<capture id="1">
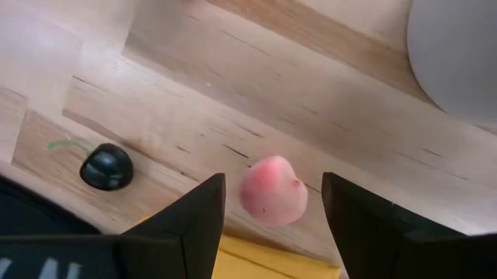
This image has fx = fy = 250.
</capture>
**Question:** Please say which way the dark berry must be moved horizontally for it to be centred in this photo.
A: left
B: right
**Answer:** B

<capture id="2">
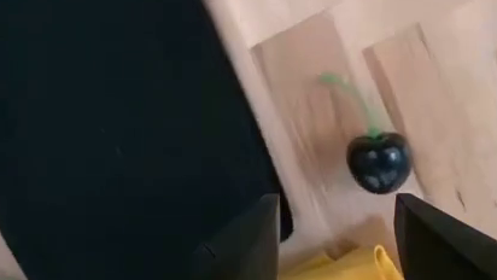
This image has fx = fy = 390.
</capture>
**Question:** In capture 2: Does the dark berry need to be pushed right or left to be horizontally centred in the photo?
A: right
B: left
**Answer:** B

